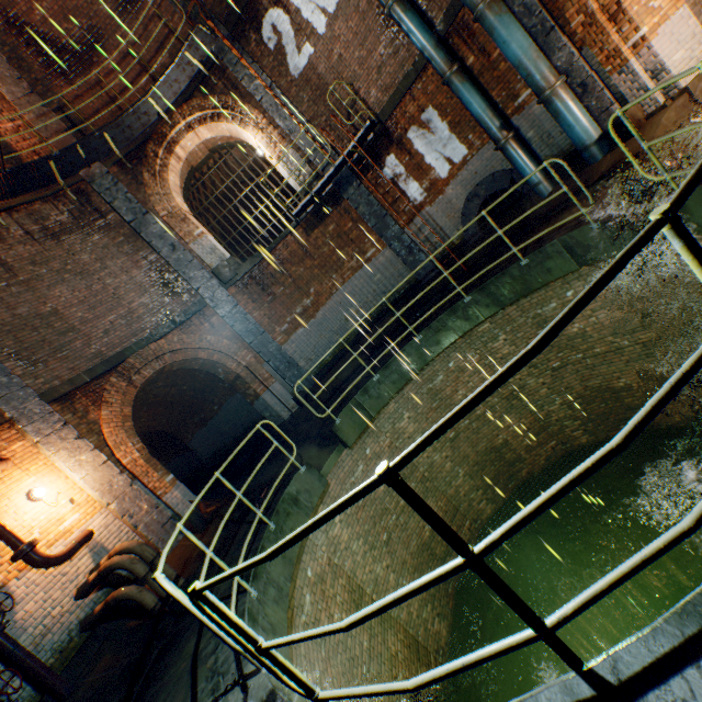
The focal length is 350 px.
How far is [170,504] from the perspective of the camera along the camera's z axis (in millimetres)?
8250

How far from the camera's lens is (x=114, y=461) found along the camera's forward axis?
8.07 metres

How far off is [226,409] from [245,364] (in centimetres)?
444

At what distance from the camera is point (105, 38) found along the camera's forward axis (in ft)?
34.0

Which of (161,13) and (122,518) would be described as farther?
(161,13)

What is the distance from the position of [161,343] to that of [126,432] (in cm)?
260

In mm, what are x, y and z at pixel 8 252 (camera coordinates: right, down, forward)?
(-8720, -2498, 8930)

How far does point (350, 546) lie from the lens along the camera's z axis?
7254 millimetres

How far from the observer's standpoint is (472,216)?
10.1 metres

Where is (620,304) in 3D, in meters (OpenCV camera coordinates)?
(5.14, -0.89, 6.70)

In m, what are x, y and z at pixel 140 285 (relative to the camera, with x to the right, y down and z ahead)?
(-6.19, -1.92, 10.35)

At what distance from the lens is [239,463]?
47.6 feet

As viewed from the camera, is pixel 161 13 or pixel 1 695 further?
pixel 161 13

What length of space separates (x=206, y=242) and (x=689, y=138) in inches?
455

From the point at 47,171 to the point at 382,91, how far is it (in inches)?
368

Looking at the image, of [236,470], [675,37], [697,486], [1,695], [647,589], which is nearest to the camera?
[1,695]

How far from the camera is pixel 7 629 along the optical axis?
17.1 ft

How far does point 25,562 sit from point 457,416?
790cm

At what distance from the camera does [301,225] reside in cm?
1152

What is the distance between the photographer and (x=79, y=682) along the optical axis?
17.0 feet

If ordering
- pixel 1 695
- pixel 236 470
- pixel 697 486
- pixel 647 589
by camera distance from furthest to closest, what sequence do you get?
1. pixel 236 470
2. pixel 647 589
3. pixel 697 486
4. pixel 1 695

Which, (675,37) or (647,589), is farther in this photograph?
(647,589)

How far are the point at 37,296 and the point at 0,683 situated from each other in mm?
7966
